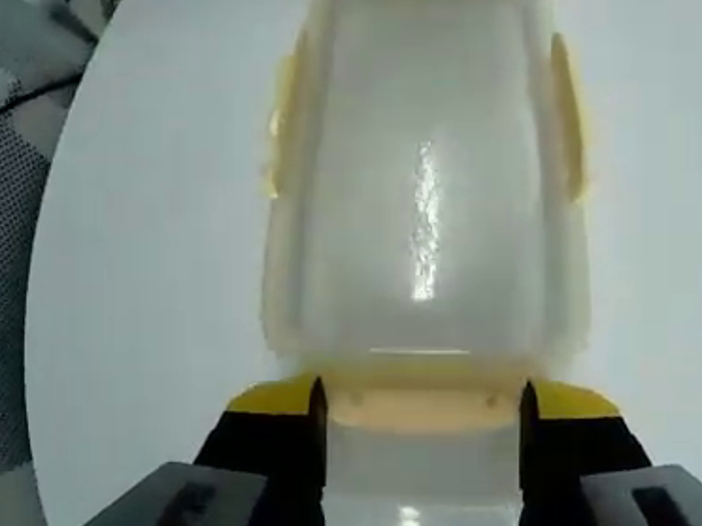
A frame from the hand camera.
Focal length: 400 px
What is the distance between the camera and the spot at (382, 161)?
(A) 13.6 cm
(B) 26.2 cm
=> (A)
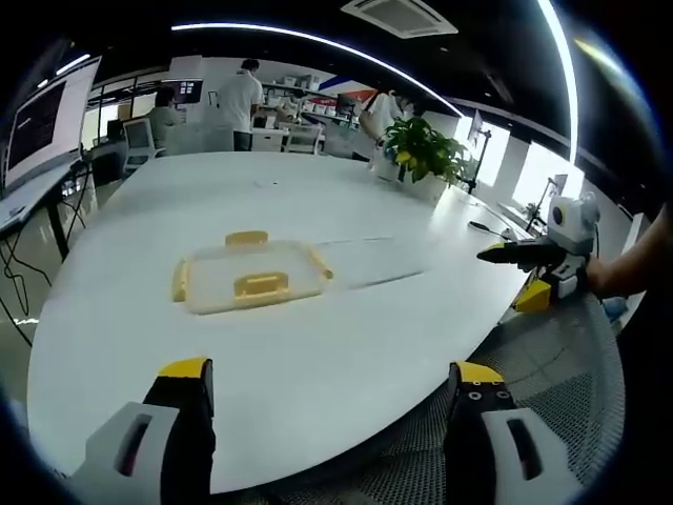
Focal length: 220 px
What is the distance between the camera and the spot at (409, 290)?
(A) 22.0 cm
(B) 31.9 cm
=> (B)
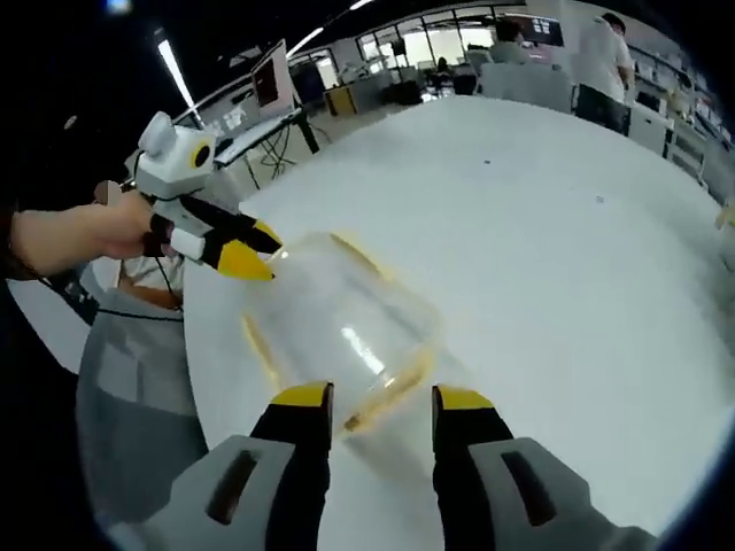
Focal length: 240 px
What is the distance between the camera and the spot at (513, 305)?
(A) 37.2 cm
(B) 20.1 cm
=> (B)
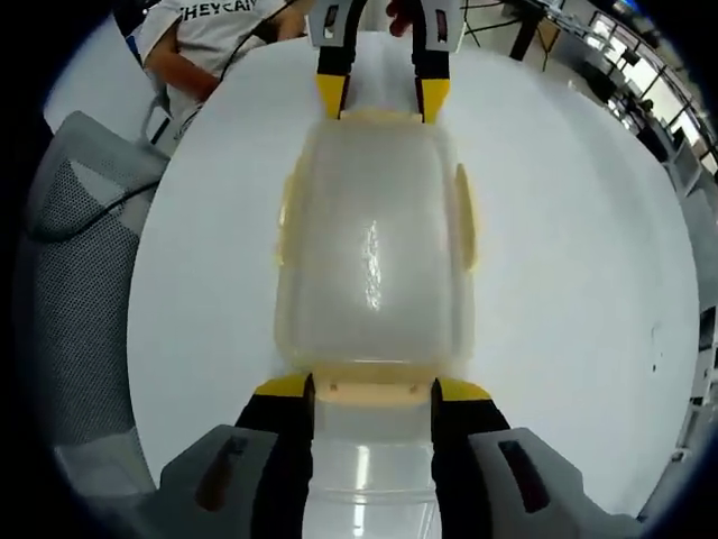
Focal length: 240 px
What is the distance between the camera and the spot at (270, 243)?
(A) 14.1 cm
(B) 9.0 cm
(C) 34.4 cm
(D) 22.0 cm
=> (A)
